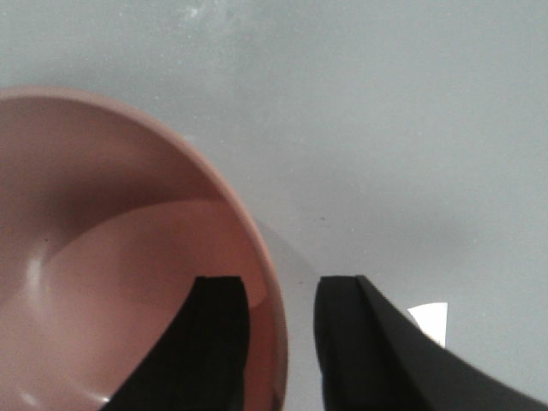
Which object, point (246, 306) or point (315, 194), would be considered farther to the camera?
point (315, 194)

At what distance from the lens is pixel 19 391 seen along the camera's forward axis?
0.149 metres

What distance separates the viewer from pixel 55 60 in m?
0.178

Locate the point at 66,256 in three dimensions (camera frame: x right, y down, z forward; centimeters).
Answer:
(-7.8, 2.3, 16.2)

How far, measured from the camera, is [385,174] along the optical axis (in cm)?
16.5

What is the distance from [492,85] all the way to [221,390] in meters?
0.148

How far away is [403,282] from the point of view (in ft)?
0.542

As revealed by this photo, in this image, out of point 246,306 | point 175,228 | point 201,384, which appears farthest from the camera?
point 175,228

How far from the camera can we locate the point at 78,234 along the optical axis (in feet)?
0.530

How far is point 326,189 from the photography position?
167 millimetres

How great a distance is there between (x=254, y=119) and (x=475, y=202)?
91mm

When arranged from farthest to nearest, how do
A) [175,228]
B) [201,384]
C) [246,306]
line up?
[175,228]
[246,306]
[201,384]

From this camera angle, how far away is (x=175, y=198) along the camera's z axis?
0.158 meters

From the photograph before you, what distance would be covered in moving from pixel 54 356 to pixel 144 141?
8.8 cm

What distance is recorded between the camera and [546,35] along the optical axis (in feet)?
0.518

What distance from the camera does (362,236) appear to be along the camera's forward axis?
166 millimetres

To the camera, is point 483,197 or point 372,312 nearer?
point 372,312

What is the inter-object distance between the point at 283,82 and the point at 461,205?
84 mm

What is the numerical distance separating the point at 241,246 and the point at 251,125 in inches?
1.94

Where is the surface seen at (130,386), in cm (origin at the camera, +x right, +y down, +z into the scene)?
(-2.4, 3.3, 7.3)

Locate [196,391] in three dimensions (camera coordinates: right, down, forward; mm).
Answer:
(-13, 33, 72)

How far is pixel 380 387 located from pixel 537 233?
0.120 metres

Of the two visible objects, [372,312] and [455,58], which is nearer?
[372,312]
